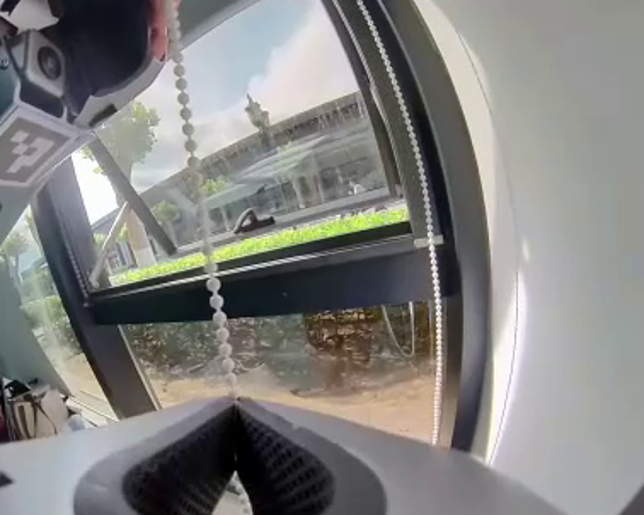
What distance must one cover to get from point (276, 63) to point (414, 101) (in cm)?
41.2

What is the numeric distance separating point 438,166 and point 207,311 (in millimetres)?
401

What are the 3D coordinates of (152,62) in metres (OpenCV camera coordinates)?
(-0.084, -0.113, 0.104)

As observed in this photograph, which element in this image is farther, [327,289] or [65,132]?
[327,289]

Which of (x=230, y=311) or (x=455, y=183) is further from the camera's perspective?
(x=230, y=311)

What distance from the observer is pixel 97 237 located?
600 millimetres

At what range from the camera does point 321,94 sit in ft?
1.790

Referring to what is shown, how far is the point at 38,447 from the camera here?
0.095 ft

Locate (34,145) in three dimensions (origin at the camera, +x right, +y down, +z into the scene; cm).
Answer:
(-13.5, -6.2, 7.1)

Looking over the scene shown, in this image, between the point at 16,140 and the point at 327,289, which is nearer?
the point at 16,140

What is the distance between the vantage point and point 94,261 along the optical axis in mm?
572

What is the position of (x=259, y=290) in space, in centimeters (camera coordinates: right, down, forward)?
(-9.2, 5.0, 37.7)

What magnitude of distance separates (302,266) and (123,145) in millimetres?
727

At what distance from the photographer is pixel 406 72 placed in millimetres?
260

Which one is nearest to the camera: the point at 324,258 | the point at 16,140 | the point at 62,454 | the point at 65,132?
the point at 62,454

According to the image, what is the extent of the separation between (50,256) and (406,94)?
0.880m

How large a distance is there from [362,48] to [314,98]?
312 mm

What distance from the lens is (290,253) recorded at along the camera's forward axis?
1.199 feet

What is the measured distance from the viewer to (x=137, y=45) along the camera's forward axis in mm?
92

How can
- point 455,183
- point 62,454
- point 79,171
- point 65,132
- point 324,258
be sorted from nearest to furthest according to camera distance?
point 62,454 < point 65,132 < point 455,183 < point 324,258 < point 79,171

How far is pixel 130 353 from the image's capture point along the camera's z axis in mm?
647

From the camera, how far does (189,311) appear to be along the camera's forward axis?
1.388 feet

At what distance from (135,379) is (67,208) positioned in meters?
0.609
